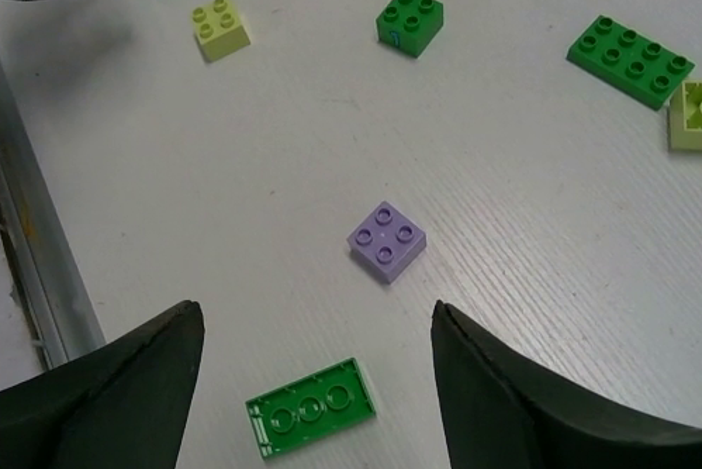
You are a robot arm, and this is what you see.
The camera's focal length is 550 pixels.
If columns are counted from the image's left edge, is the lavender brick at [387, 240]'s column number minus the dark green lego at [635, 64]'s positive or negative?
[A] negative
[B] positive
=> A
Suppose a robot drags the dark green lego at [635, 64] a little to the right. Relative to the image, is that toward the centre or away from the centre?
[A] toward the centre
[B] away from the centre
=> B
